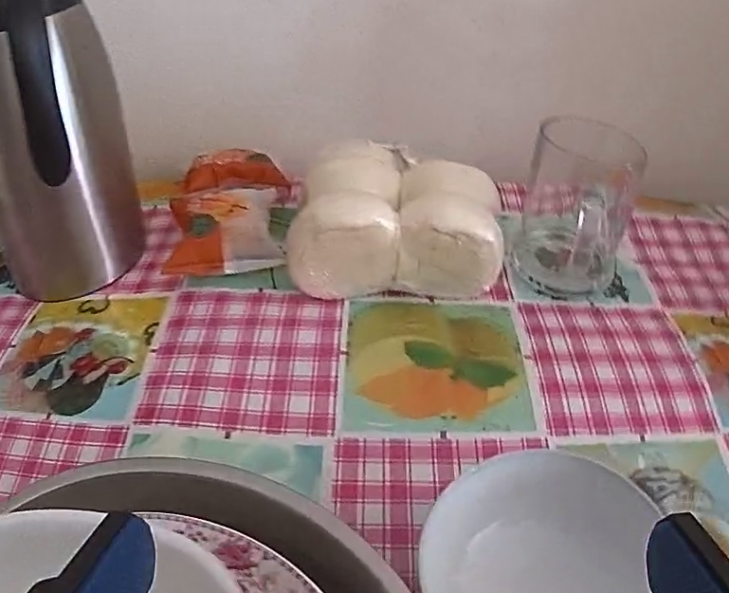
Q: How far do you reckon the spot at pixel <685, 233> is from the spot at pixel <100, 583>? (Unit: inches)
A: about 21.2 inches
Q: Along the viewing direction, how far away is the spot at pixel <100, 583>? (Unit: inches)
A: about 3.3 inches
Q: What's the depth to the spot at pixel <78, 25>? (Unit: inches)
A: about 13.0 inches
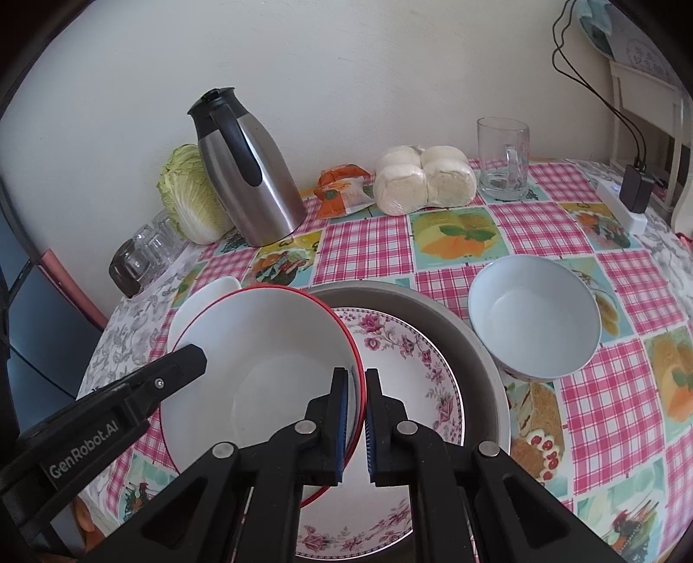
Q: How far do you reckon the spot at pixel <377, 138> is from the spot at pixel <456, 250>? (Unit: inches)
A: about 12.8 inches
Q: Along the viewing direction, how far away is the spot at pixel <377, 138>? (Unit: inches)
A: about 18.0 inches
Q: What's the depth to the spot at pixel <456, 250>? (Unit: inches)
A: about 11.3 inches
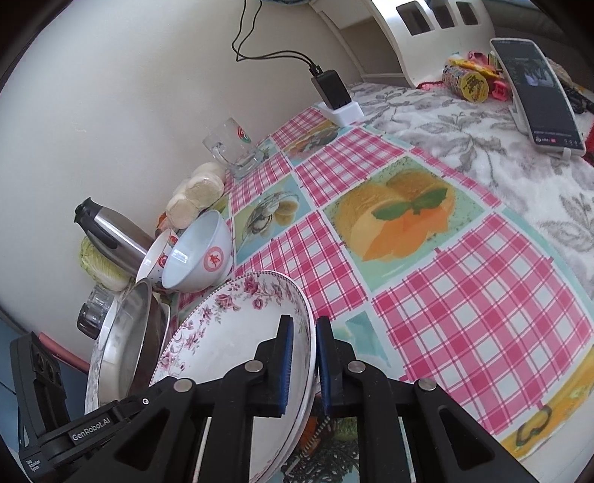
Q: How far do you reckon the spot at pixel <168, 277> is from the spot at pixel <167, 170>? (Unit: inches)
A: about 18.4 inches
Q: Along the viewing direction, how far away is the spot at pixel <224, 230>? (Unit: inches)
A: about 9.7 inches
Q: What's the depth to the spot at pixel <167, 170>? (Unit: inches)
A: about 23.0 inches
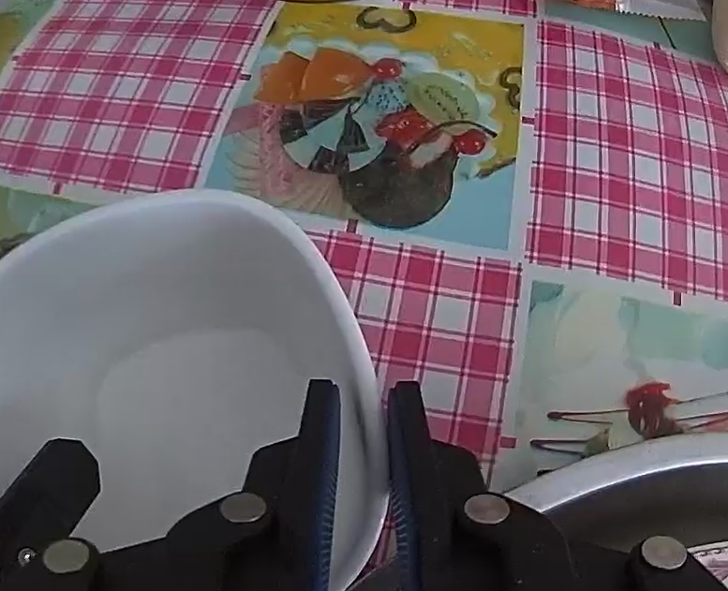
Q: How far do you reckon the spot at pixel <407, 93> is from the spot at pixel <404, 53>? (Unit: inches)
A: about 0.9 inches
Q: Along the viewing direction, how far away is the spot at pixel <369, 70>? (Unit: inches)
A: about 8.8 inches
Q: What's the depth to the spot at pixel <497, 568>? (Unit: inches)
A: about 2.8 inches
